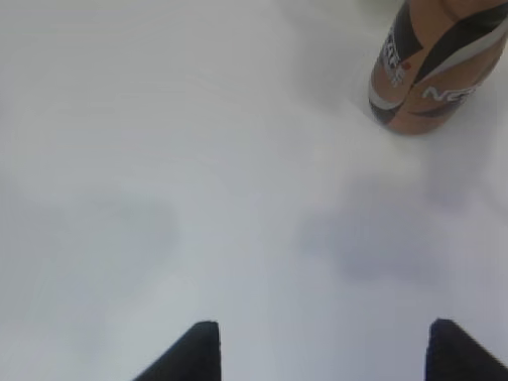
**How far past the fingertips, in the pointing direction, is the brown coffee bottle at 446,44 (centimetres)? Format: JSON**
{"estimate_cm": 14.7}

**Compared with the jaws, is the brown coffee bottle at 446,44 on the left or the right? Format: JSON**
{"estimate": "right"}

